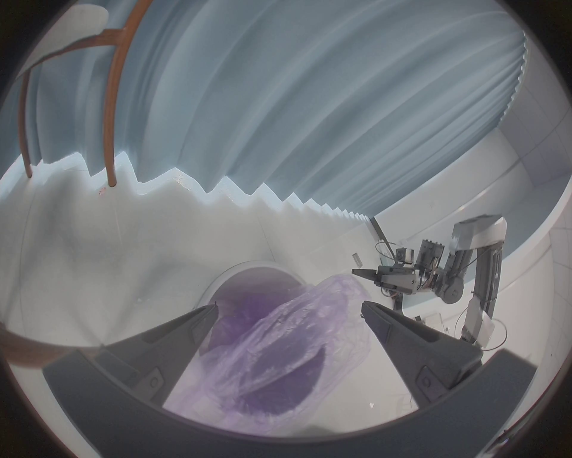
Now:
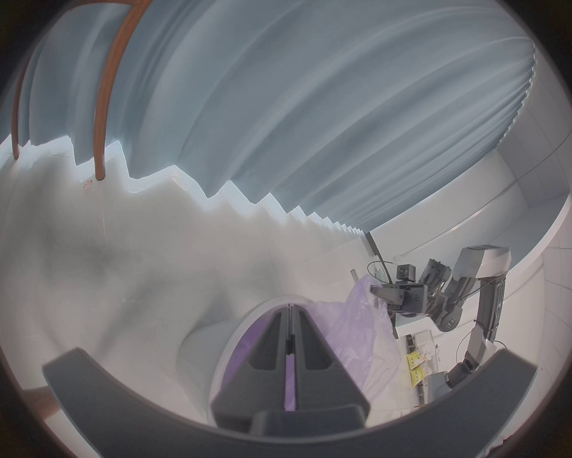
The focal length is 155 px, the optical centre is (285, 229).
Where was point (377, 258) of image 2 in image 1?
[382, 241]
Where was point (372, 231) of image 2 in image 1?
[376, 216]
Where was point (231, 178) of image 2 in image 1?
[226, 174]
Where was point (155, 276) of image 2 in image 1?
[165, 262]
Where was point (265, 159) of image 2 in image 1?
[254, 154]
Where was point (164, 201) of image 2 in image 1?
[169, 199]
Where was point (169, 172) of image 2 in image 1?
[171, 174]
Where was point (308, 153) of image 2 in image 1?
[292, 144]
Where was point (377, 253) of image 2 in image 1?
[383, 237]
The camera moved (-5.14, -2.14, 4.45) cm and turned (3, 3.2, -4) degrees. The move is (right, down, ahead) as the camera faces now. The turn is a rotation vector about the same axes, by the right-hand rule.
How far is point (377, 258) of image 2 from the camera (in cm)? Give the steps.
In image 1: (382, 241)
Lens distortion: too large to triangulate
Depth by eye ~ 193.6 cm
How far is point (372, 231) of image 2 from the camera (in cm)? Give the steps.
In image 1: (376, 216)
Lens distortion: too large to triangulate
Depth by eye ~ 206.8 cm
